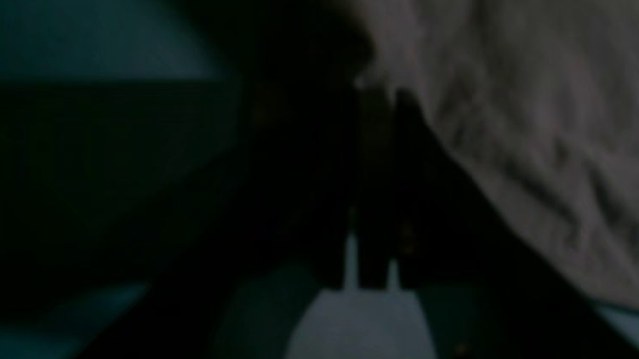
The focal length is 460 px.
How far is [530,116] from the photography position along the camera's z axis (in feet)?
0.489

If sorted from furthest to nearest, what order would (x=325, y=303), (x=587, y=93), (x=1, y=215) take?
(x=587, y=93) > (x=325, y=303) > (x=1, y=215)

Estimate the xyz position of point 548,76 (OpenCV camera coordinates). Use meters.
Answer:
(0.081, -0.037, 0.154)

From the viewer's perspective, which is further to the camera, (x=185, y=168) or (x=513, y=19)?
(x=513, y=19)

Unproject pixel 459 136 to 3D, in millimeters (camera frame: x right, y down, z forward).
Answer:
(44, -13, 138)

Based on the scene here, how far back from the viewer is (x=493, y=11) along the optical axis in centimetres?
14.6

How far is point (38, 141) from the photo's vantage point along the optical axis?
10.1 cm

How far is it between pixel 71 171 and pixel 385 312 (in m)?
0.087

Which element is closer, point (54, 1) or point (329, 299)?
point (54, 1)

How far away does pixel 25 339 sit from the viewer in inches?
3.96

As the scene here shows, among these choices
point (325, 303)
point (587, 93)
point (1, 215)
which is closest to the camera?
point (1, 215)

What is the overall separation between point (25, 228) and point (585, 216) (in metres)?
0.171

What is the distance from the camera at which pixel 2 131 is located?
9.8cm

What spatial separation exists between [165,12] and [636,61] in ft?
0.592

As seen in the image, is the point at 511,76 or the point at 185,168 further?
the point at 511,76

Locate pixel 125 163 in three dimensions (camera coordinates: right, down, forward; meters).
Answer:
(-0.042, -0.004, 0.107)

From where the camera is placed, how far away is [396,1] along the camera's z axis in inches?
5.22

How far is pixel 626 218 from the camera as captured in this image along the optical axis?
0.174 m

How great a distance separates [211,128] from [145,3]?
3.1cm

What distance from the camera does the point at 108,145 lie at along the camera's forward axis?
0.345 ft

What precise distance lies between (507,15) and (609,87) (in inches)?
2.35

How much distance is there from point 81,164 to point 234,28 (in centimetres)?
4.6

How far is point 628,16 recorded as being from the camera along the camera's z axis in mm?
173
